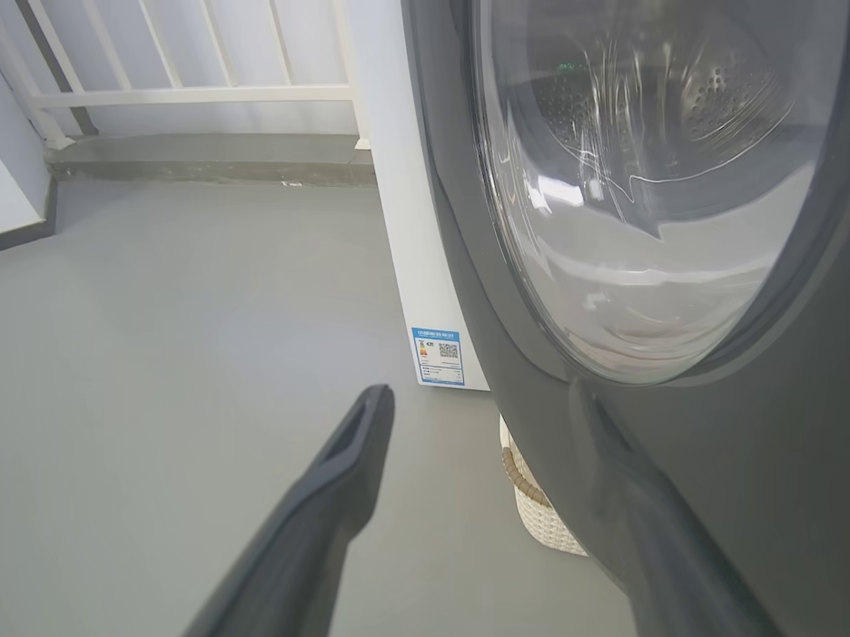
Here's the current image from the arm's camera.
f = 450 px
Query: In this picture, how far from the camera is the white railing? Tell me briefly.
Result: The white railing lies at roughly 124.8 centimeters from the camera.
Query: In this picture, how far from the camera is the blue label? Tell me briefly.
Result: The blue label lies at roughly 62.0 centimeters from the camera.
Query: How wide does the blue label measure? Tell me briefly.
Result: The width across the blue label works out to 6.8 centimeters.
